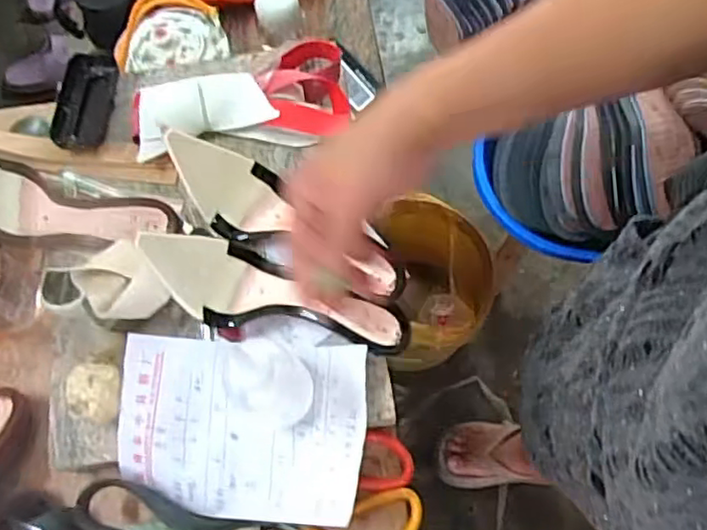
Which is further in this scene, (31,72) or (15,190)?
(31,72)

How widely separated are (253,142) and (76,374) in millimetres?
274

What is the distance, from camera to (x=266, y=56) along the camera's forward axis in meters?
0.682

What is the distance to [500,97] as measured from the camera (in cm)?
37.6

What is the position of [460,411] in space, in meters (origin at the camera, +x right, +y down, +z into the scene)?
(0.212, 0.292, 1.279)

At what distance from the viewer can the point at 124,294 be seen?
0.544m

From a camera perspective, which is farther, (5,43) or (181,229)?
(5,43)

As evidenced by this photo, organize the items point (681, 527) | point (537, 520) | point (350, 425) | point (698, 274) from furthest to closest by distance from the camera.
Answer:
point (537, 520)
point (350, 425)
point (698, 274)
point (681, 527)

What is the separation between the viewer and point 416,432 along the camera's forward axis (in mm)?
1260

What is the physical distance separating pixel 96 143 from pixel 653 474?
0.581m

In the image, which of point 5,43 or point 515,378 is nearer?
point 515,378

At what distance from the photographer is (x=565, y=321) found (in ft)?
1.928

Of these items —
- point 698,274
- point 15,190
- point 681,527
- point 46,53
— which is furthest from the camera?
point 46,53

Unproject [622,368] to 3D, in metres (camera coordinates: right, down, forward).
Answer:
(0.146, 0.056, 0.348)

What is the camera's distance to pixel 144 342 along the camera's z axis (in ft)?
1.819

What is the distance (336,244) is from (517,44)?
0.511 ft

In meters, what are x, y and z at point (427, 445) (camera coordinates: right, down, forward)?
(0.145, 0.353, 1.256)

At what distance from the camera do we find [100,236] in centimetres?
60.7

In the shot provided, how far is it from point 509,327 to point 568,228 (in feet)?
2.199

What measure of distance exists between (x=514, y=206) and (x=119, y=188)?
0.427m

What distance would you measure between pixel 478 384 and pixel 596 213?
2.254 ft

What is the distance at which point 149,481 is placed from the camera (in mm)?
545

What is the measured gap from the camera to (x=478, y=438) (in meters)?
1.198
